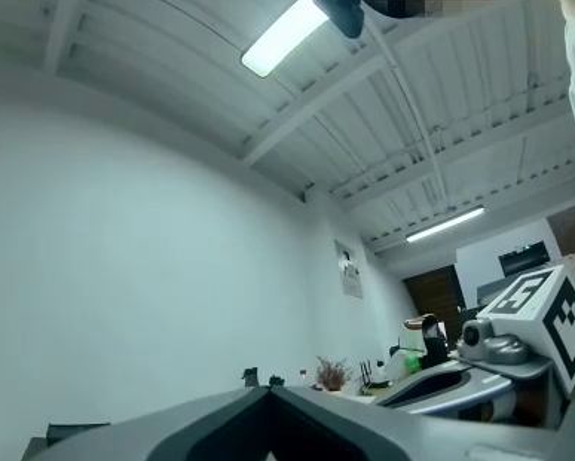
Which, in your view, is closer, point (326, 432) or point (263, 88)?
point (326, 432)

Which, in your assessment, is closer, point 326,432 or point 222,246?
point 326,432

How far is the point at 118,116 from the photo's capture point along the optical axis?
1.228m

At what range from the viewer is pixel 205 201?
4.853 feet

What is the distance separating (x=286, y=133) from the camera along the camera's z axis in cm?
189.5

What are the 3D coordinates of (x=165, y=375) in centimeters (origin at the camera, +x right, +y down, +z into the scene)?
(-55.0, 64.1, 78.0)

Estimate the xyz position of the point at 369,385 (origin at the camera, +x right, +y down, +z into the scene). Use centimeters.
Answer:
(68.5, 118.0, 146.0)

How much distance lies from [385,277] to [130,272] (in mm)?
4065

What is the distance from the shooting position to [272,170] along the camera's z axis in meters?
2.413

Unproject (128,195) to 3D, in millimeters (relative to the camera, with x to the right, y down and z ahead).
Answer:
(-845, -227, 1060)

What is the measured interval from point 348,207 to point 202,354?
245.6 centimetres

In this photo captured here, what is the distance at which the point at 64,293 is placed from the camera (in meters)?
0.627

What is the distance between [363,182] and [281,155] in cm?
108.3

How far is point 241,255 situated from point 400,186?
6.777 ft

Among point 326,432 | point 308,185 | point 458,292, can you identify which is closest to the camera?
point 326,432

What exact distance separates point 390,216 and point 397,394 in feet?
11.768

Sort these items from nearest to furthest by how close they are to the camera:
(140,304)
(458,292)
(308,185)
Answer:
1. (140,304)
2. (308,185)
3. (458,292)

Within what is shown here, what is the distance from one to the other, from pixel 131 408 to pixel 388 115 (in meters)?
2.757

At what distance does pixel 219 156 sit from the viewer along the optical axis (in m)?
1.831

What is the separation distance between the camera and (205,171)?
5.317 feet

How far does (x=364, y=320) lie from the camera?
2.102 m

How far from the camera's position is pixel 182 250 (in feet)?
3.830

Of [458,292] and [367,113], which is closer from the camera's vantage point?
[367,113]
